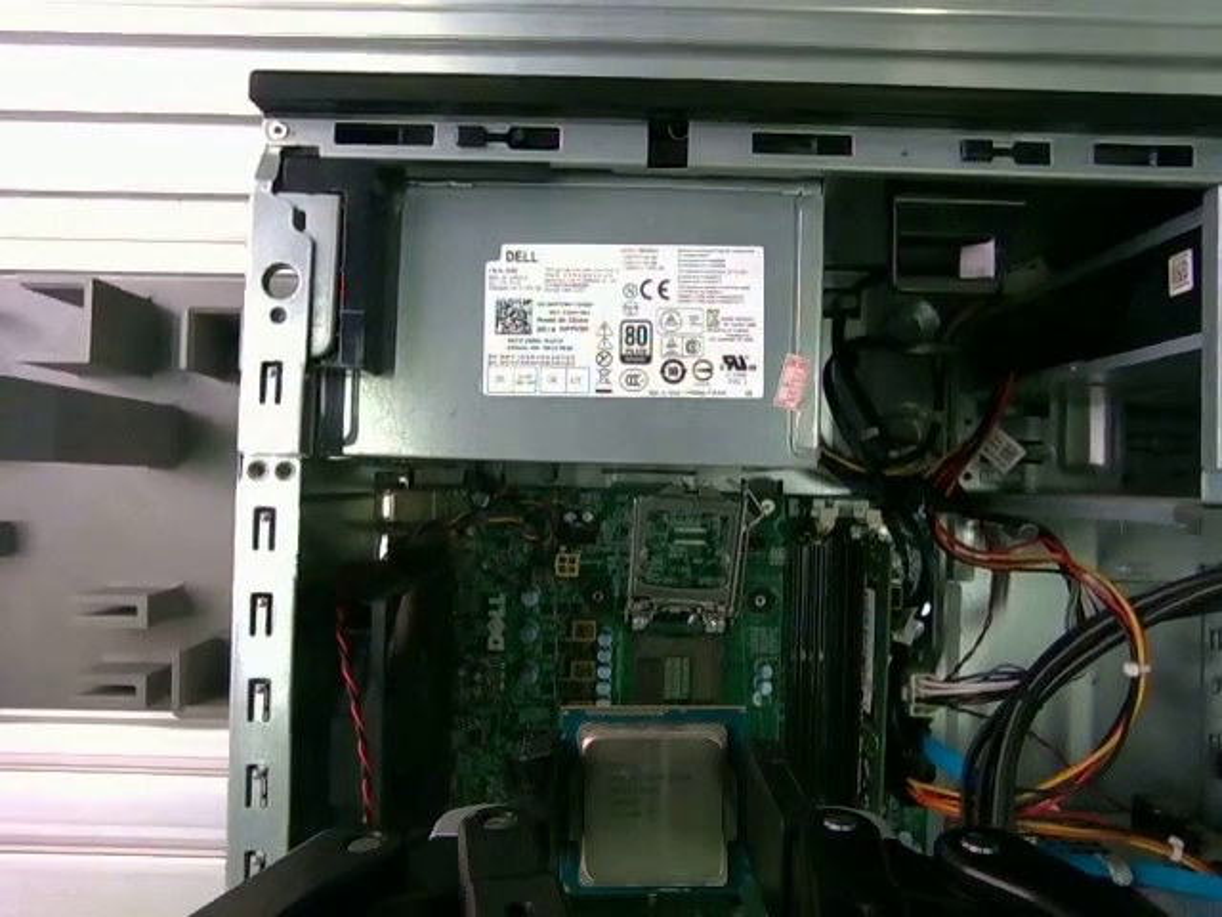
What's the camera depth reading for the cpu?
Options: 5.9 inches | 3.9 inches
5.9 inches
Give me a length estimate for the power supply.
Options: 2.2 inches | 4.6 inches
4.6 inches
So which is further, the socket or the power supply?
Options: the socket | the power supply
the socket
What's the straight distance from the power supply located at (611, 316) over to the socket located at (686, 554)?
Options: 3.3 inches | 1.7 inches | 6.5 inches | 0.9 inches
6.5 inches
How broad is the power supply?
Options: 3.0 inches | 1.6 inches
3.0 inches
